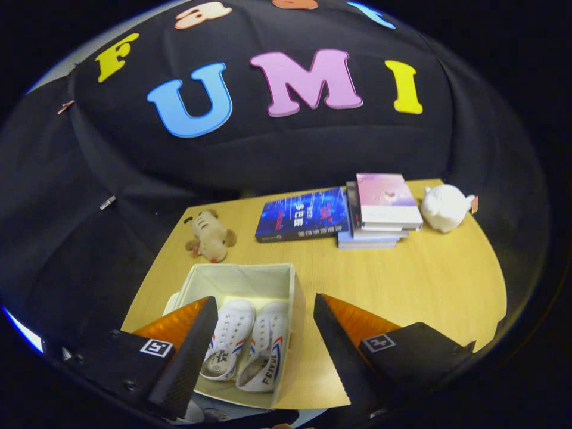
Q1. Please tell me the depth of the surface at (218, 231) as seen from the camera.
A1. approximately 59.0 cm

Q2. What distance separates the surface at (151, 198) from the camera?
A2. approximately 86.0 cm

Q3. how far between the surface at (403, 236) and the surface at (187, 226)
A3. approximately 80.5 cm

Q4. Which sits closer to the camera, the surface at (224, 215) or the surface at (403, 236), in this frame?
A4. the surface at (403, 236)

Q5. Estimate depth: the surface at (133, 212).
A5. approximately 84.8 cm

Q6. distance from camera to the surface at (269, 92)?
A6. approximately 56.0 cm

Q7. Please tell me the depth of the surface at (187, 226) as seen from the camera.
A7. approximately 77.1 cm

